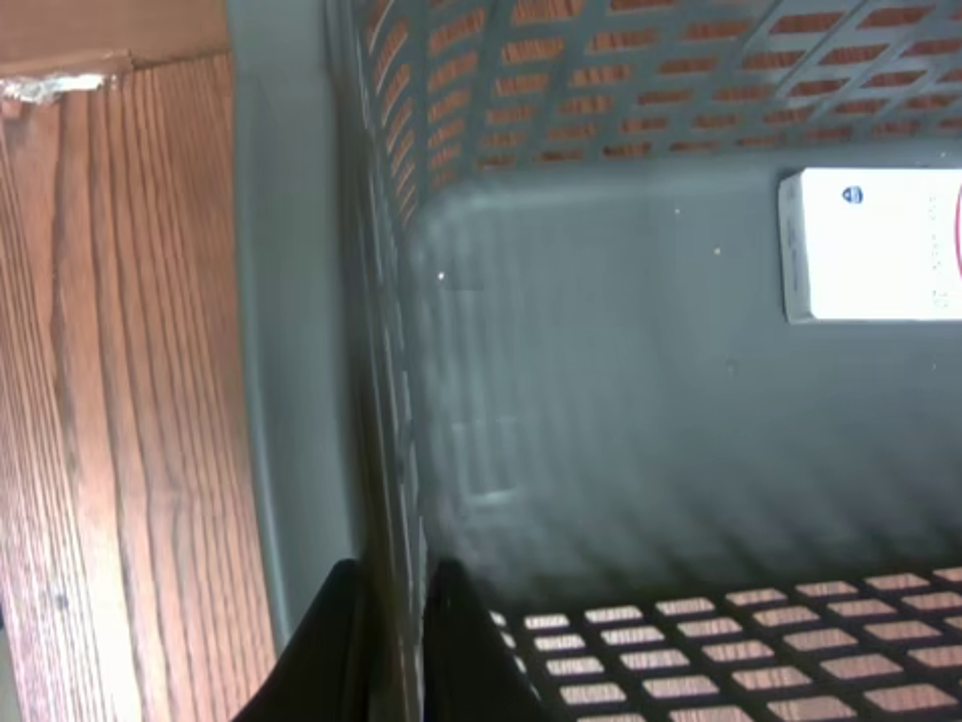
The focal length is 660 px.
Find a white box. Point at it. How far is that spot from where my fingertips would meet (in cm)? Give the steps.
Where the fingertips would meet: at (382, 597), depth ~ 9.5 cm
White box: at (896, 245), depth ~ 34.8 cm
Ahead = object depth - fingertip depth = 34.8 - 9.5 = 25.3 cm
Right of the fingertips ~ 27.4 cm
Down from the fingertips ~ -9.8 cm
Distance = sqrt(ahead**2 + right**2 + down**2) = sqrt(25.3**2 + 27.4**2 + (-9.8)**2) = 38.6 cm
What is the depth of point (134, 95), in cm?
39.6
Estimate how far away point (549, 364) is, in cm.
35.7
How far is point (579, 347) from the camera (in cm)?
35.7
